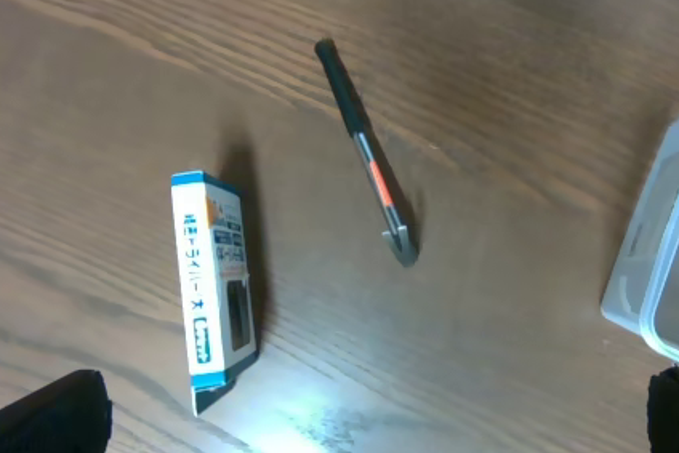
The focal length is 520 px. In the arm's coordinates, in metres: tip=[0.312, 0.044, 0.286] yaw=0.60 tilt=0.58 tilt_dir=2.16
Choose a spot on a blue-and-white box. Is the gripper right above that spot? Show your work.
Blue-and-white box: at (215, 290)
Where the gripper would land: (387, 306)
Error right in the image ≈ -0.105 m
Error up in the image ≈ 0.013 m
Image right, in the arm's axes = (cos(yaw), sin(yaw)) = (cos(0.60), sin(0.60)) = (0.825, 0.565)
Image up, in the arm's axes = (-sin(yaw), cos(yaw)) = (-0.565, 0.825)
Move = error right · image right + error up · image up = -0.105 · (0.825, 0.565) + 0.013 · (-0.565, 0.825) = (-0.094, -0.049) m
New position = tip + move = (0.312, 0.044) + (-0.094, -0.049) = (0.218, -0.005) m
Distance to move = √((-0.094)² + (-0.049)²) = 0.106 m
Lined up (within 0.02 m)? 0.106 ≥ 0.02, so no
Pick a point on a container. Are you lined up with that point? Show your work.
Container: at (642, 268)
Where the gripper would land: (387, 306)
Error right in the image ≈ 0.157 m
Error up in the image ≈ 0.029 m
Image right, in the arm's axes = (cos(yaw), sin(yaw)) = (cos(0.60), sin(0.60)) = (0.825, 0.565)
Image up, in the arm's axes = (-sin(yaw), cos(yaw)) = (-0.565, 0.825)
Move = error right · image right + error up · image up = 0.157 · (0.825, 0.565) + 0.029 · (-0.565, 0.825) = (0.113, 0.113) m
New position = tip + move = (0.312, 0.044) + (0.113, 0.113) = (0.425, 0.157) m
Distance to move = √(0.113² + 0.113²) = 0.160 m
Lined up (within 0.02 m)? 0.160 ≥ 0.02, so no
